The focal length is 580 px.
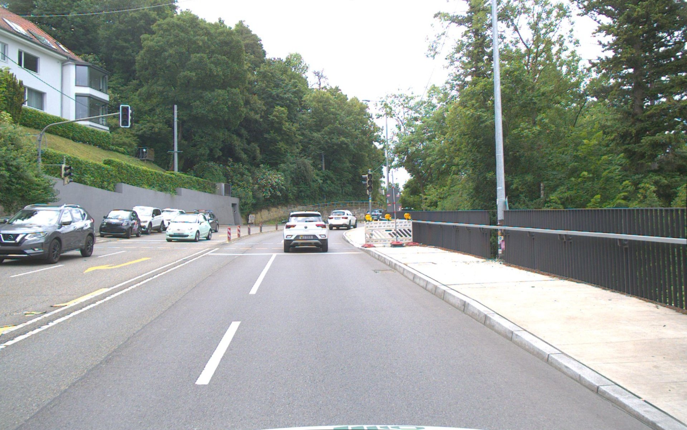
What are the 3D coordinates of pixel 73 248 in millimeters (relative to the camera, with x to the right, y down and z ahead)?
(-8893, 1144, 18662)

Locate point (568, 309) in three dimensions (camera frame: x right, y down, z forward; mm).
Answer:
(3079, 1302, 8094)

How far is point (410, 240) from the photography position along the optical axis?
999 inches

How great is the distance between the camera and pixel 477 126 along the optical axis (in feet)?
77.0

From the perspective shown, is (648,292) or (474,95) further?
(474,95)

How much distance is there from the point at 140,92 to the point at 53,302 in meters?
55.6

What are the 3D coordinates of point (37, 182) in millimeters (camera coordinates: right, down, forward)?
(-13030, -1135, 24162)

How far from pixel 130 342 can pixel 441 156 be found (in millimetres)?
34293

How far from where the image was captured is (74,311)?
9.19 m

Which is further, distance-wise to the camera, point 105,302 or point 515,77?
point 515,77

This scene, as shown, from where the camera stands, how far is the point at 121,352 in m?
6.48

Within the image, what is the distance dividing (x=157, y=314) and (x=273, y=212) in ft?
201

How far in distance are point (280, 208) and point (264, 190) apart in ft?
16.6

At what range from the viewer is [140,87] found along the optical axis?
73.9 metres

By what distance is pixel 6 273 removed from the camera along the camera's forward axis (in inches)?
590

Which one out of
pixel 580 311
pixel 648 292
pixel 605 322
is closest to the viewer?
pixel 605 322

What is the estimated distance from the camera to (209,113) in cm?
5870

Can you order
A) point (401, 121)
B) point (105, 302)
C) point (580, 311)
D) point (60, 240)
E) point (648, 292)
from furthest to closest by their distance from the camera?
point (401, 121) → point (60, 240) → point (105, 302) → point (648, 292) → point (580, 311)

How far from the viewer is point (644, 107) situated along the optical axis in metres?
22.8

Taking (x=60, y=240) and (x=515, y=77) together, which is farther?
(x=515, y=77)

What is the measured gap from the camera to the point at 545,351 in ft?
20.1

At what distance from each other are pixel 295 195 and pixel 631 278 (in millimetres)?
66205

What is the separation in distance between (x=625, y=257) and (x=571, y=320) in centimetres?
277
